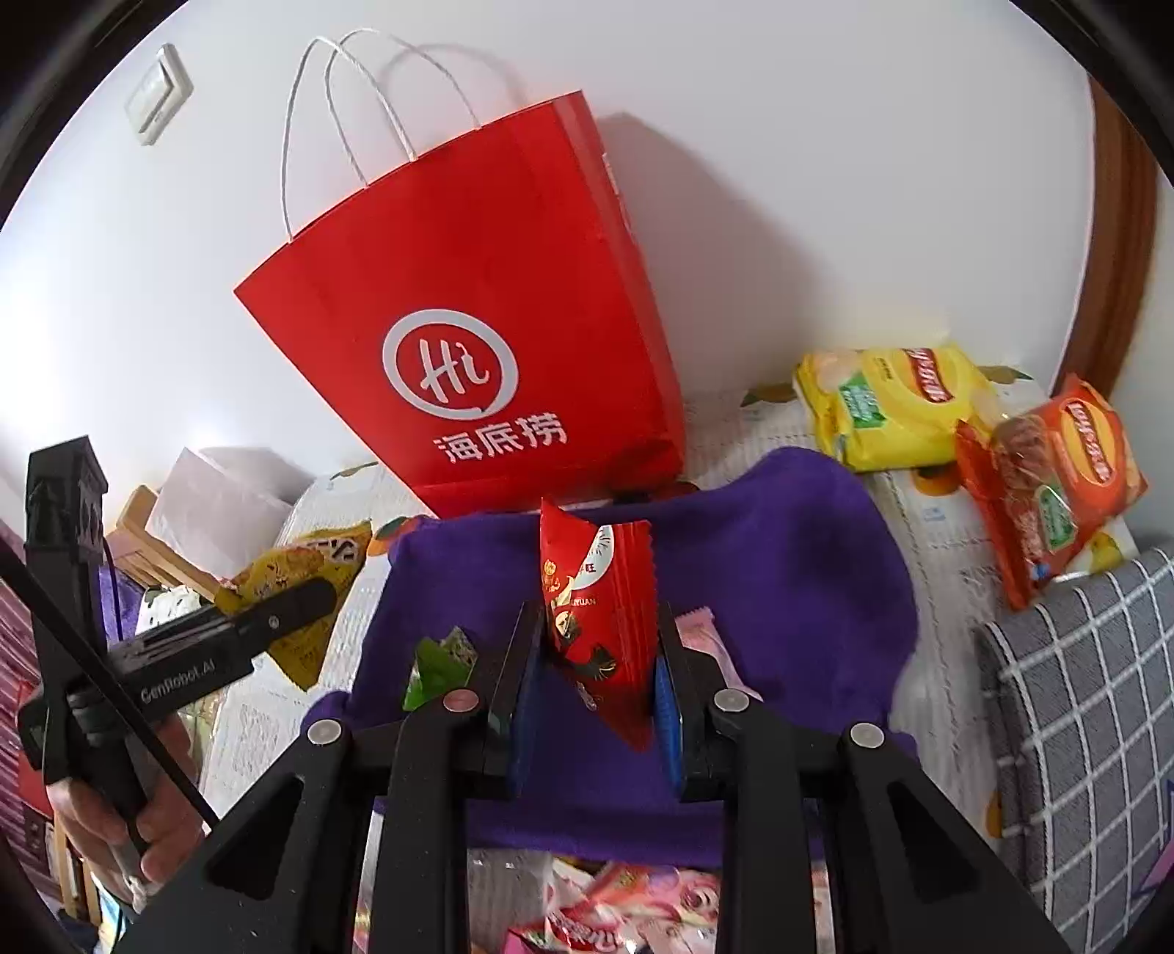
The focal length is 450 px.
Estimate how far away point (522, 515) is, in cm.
31.9
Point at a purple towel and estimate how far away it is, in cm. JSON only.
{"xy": [792, 558], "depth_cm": 24.8}
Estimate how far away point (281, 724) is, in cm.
30.3
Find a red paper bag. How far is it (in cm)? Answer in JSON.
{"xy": [470, 310], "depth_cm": 21.5}
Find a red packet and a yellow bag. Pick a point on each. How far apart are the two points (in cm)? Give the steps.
Red packet: at (596, 571), depth ≈ 10.3 cm
Yellow bag: at (886, 409), depth ≈ 25.9 cm
Gap in the image plane ≈ 21.4 cm
Depth gap = 25.9 - 10.3 = 15.6 cm
Distance = √(gap in the image plane² + depth gap²) = √(21.4² + 15.6²) = 26.5 cm
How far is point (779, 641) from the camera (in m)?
0.234
